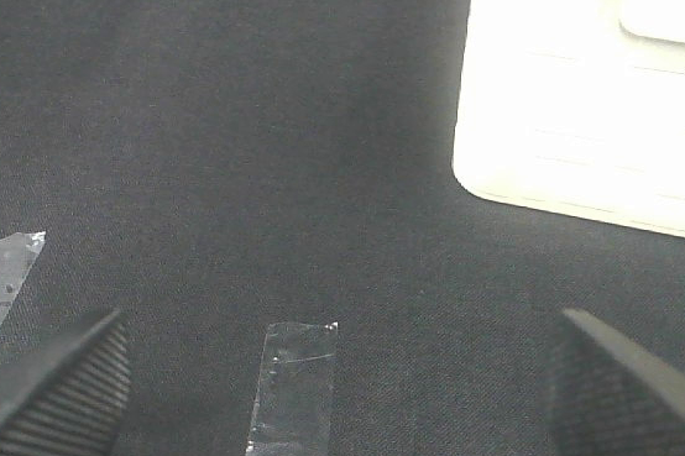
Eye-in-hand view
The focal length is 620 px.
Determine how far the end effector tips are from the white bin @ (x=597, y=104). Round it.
28 cm

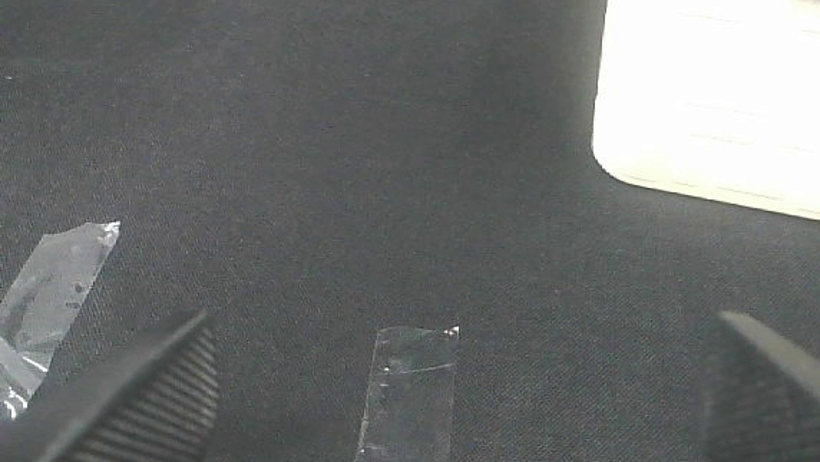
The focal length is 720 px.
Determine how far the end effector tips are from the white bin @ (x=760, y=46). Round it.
27 cm

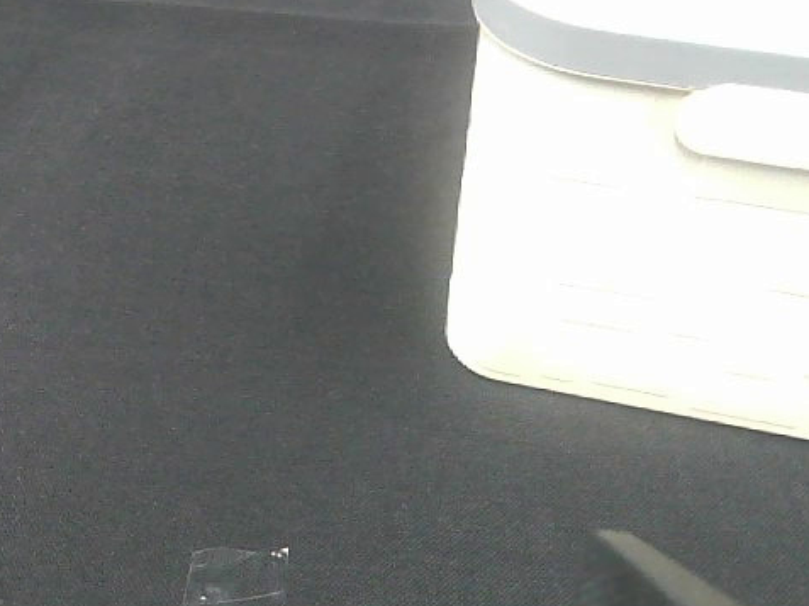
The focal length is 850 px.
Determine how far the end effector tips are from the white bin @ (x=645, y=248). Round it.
28 cm

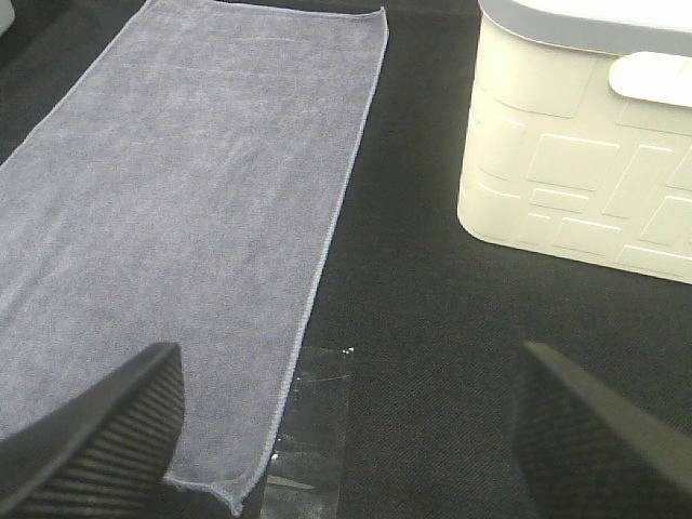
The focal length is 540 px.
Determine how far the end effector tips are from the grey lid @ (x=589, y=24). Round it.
25 cm

